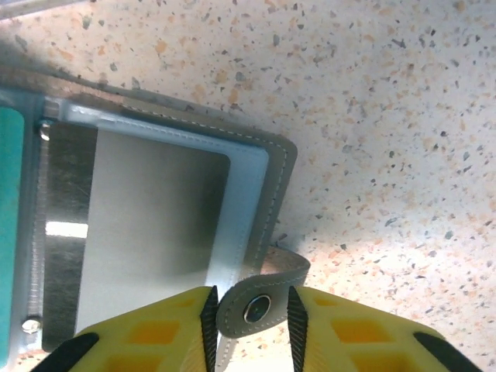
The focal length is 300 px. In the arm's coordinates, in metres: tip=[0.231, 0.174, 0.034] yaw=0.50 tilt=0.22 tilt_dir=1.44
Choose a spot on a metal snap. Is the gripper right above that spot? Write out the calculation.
Metal snap: pixel (257, 308)
Going straight down, the gripper lands at: (253, 301)
Gap right in the picture ≈ 0.001 m
Gap up in the picture ≈ -0.002 m
Picture right, in the arm's axes = (cos(yaw), sin(yaw)) = (cos(0.50), sin(0.50)) = (0.878, 0.479)
Picture up, in the arm's axes = (-sin(yaw), cos(yaw)) = (-0.479, 0.878)
Move = gap right × picture right + gap up × picture up = 0.001 × (0.878, 0.479) + (-0.002) × (-0.479, 0.878) = (0.002, -0.001) m
Target = tip + move = (0.231, 0.174) + (0.002, -0.001) = (0.233, 0.173) m
Length of the move = √(0.002² + (-0.001)²) = 0.002 m
Lined up (within 0.02 m)? 0.002 < 0.02, so yes
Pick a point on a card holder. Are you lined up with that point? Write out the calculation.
Card holder: pixel (147, 201)
Going straight down, the gripper lands at: (253, 301)
Gap right in the picture ≈ -0.032 m
Gap up in the picture ≈ 0.028 m
Picture right, in the arm's axes = (cos(yaw), sin(yaw)) = (cos(0.50), sin(0.50)) = (0.878, 0.479)
Picture up, in the arm's axes = (-sin(yaw), cos(yaw)) = (-0.479, 0.878)
Move = gap right × picture right + gap up × picture up = -0.032 × (0.878, 0.479) + 0.028 × (-0.479, 0.878) = (-0.042, 0.009) m
Target = tip + move = (0.231, 0.174) + (-0.042, 0.009) = (0.189, 0.183) m
Length of the move = √((-0.042)² + 0.009²) = 0.043 m
Lined up (within 0.02 m)? 0.043 ≥ 0.02, so no
